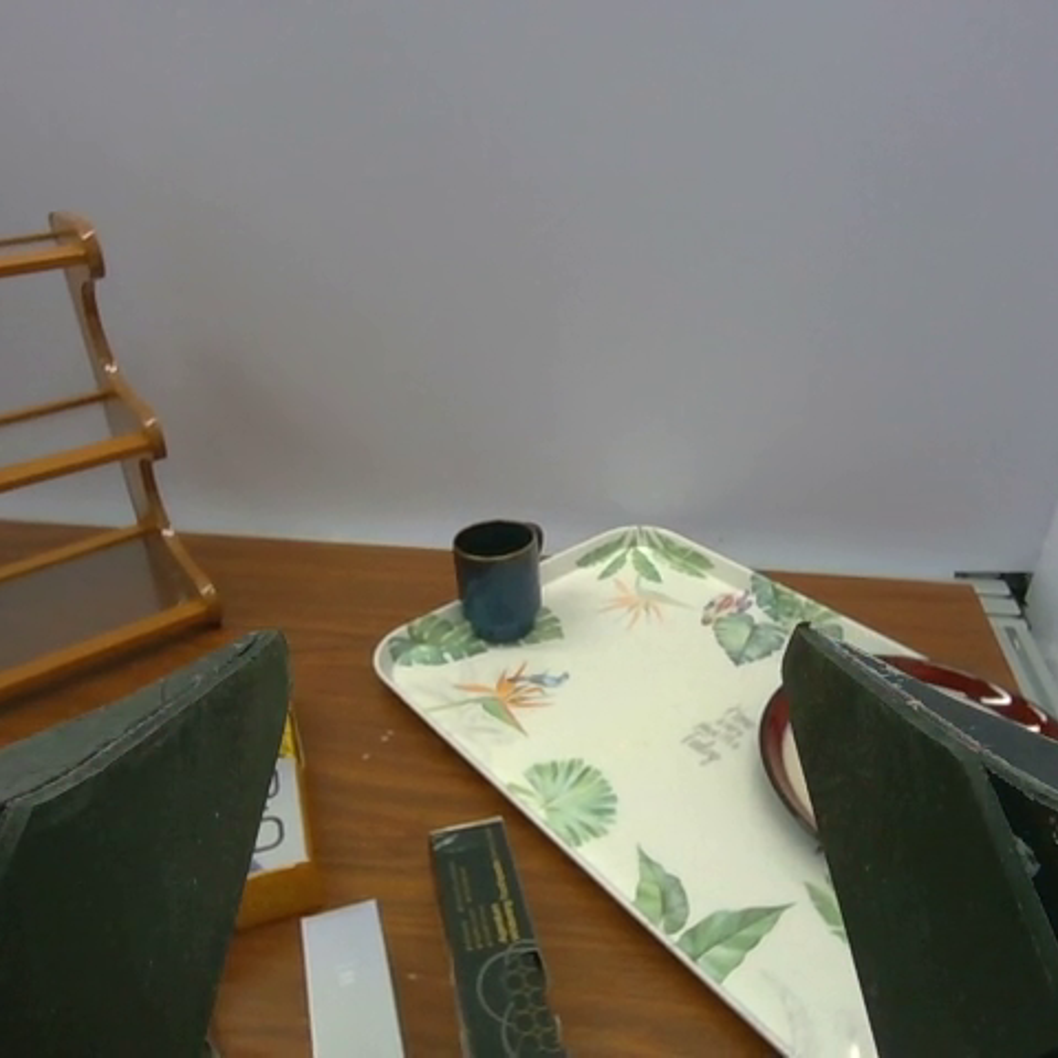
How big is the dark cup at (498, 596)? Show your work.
Real span ~ 9.4 cm
Opposite edges: (498, 521), (498, 642)
Span in the image = 642 - 521 = 121 px
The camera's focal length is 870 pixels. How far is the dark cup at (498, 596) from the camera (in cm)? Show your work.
Depth = focal length * real span / span in the image = 870 * 9.4 / 121 = 67.6 cm
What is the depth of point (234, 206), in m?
0.72
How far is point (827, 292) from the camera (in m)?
0.68
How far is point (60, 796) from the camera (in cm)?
8.0
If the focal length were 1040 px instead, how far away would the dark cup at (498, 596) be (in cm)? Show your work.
Depth = focal length * real span / span in the image = 1040 * 9.4 / 121 = 80.8 cm
